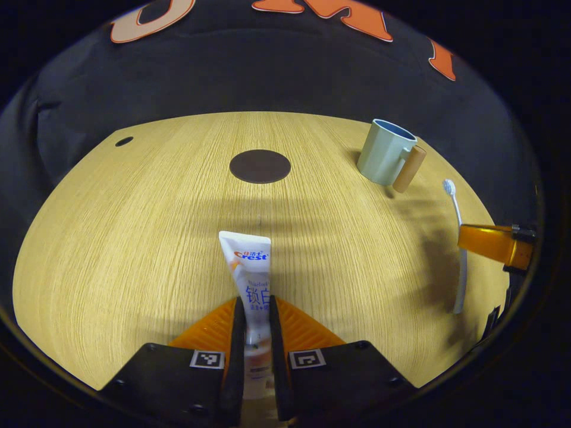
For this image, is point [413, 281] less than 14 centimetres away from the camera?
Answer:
No
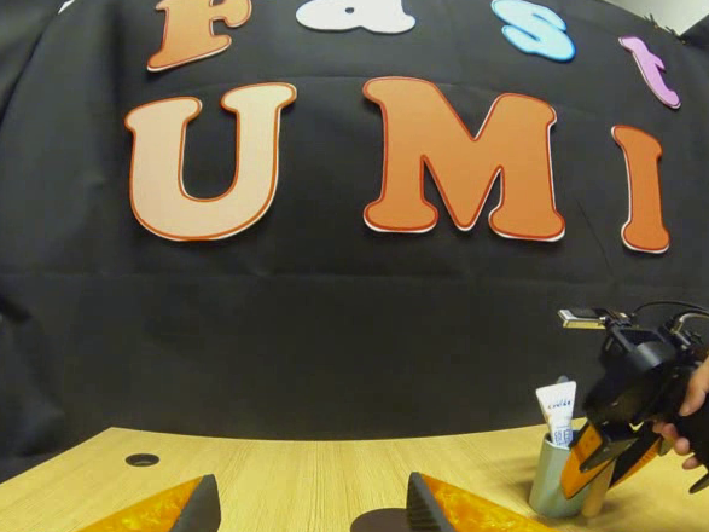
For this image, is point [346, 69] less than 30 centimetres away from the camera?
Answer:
No
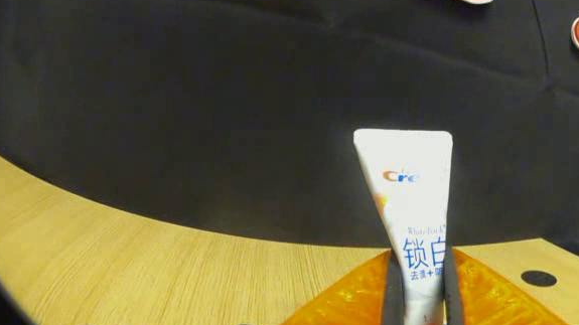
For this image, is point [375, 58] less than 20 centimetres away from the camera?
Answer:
No
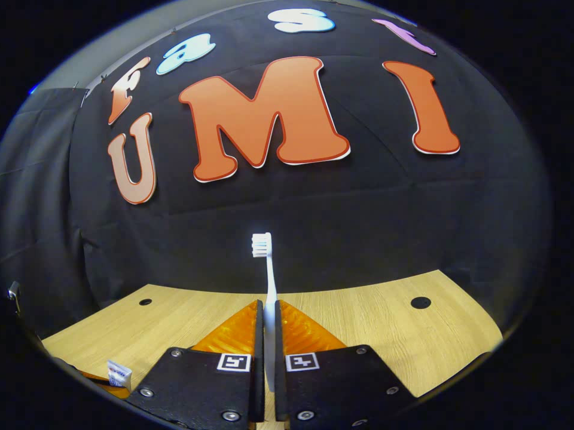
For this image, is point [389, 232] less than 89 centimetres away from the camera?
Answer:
Yes
